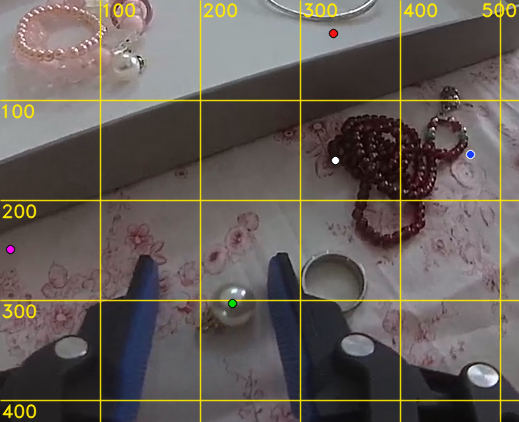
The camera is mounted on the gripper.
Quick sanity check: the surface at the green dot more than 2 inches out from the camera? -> yep
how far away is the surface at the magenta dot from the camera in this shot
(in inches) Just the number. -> 5.2
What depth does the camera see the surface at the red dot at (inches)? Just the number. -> 8.0
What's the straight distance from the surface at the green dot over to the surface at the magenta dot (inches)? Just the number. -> 3.3
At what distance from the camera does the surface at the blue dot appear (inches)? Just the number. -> 6.3
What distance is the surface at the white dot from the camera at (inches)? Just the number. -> 6.2
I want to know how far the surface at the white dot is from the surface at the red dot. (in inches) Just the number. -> 3.4
